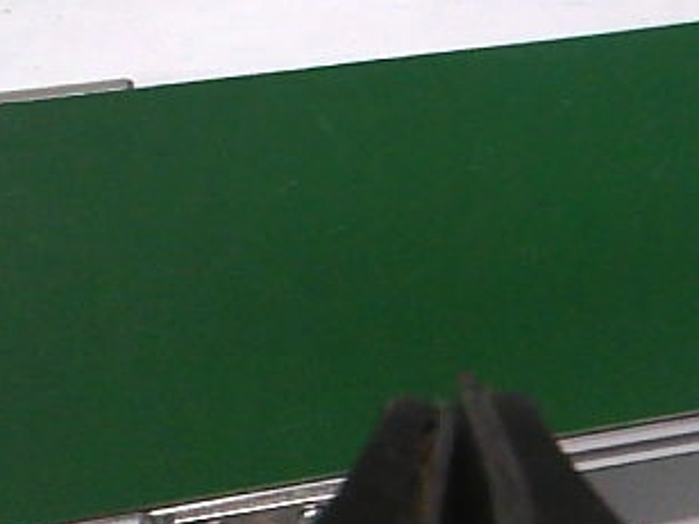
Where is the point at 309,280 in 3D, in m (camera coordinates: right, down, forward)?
(-0.011, 0.005, 0.327)

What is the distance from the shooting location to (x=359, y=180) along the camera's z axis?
1.140 feet

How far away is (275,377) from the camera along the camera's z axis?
0.308 meters

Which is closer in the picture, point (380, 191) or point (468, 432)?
point (468, 432)

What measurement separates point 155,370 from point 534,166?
0.430 feet

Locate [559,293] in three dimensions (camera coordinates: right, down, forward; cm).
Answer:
(6.1, 0.9, 32.0)

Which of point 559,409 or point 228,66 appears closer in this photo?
point 559,409

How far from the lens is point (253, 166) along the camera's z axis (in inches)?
13.87

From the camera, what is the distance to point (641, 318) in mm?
313

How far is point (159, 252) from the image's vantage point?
33.5 cm

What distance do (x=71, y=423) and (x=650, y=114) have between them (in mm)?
202

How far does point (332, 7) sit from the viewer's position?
1.617 ft

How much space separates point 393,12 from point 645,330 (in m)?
0.230

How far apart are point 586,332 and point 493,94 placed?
0.096 m

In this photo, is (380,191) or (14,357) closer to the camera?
(14,357)

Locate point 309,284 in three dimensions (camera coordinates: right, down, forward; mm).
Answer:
(-11, 7, 325)

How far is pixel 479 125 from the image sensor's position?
1.176ft

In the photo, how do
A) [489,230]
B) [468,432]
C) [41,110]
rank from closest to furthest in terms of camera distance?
[468,432] → [489,230] → [41,110]

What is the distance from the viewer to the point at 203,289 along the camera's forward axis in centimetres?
32.7

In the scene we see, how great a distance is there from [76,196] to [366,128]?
92 millimetres

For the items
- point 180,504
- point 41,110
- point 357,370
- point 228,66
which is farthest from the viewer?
point 228,66

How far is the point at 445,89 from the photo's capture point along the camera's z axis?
0.368 metres

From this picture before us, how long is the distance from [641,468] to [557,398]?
0.127 ft
